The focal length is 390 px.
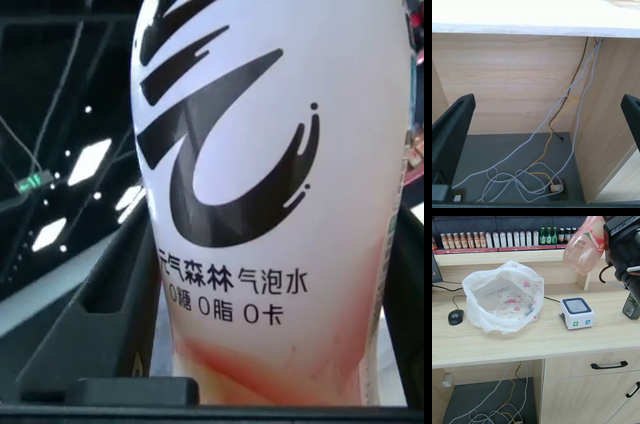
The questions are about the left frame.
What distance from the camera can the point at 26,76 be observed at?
2.991m

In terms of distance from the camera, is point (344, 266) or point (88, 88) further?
point (88, 88)

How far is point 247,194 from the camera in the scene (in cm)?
7.4

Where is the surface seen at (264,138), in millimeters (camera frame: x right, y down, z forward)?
(10, -14, 71)

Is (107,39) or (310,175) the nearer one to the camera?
(310,175)

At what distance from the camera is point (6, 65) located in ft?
9.266

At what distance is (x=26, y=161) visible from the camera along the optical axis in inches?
143.81

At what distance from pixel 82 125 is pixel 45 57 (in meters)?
0.862

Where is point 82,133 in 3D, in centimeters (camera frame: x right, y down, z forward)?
(-126.6, -76.6, 385.7)

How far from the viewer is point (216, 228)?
7.9 centimetres

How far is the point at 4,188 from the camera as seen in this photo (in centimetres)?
371.6

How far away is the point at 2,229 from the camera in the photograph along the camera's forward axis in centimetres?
407.6

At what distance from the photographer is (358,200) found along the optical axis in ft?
0.244

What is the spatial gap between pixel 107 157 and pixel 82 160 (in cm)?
34.0

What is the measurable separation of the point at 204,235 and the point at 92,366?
0.032 meters

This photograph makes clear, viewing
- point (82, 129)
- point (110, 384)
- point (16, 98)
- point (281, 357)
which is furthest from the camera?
point (82, 129)

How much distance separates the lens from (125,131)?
14.138ft

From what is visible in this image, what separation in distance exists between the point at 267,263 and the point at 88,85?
3.742 m

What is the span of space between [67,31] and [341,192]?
335.7 cm

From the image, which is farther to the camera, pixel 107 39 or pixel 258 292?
pixel 107 39

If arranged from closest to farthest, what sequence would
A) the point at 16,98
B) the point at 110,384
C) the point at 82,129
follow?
the point at 110,384, the point at 16,98, the point at 82,129

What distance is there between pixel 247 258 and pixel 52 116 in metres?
3.728

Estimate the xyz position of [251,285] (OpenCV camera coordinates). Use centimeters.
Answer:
(0.8, 1.5, 8.0)
